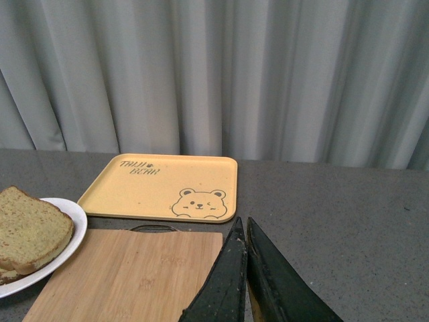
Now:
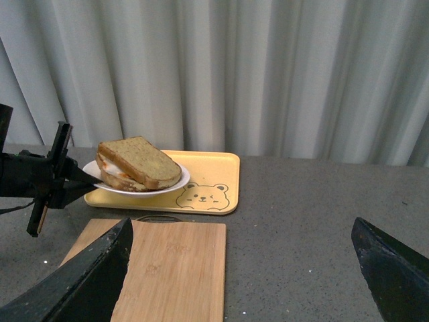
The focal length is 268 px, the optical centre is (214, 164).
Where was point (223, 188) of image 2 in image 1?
[220, 195]
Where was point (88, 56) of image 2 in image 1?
[80, 57]
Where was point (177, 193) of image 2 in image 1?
[173, 200]
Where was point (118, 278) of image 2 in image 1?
on the gripper
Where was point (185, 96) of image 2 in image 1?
[181, 99]
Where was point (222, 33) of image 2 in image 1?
[219, 34]
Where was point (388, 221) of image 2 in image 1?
[390, 228]
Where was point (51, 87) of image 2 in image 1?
[42, 90]
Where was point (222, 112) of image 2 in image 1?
[219, 115]
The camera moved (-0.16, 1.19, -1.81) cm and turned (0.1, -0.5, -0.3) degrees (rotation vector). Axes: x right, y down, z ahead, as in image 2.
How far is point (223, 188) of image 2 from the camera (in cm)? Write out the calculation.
Same point in image 1: (220, 195)
Lens distortion: small
Corrected for the turn = (220, 195) rotated by (-0.1, 0.5, 0.3) degrees = (222, 196)
Parallax in y = 196 - 188 = 8 px, too small to triangulate
Estimated depth ≈ 57.4 cm
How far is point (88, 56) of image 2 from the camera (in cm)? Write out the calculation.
Same point in image 1: (80, 57)
Lens distortion: small
Corrected for the turn = (80, 57) rotated by (-0.1, 0.5, 0.3) degrees = (84, 57)
Parallax in x = 84 - 88 = -4 px, too small to triangulate
Estimated depth ≈ 59.3 cm
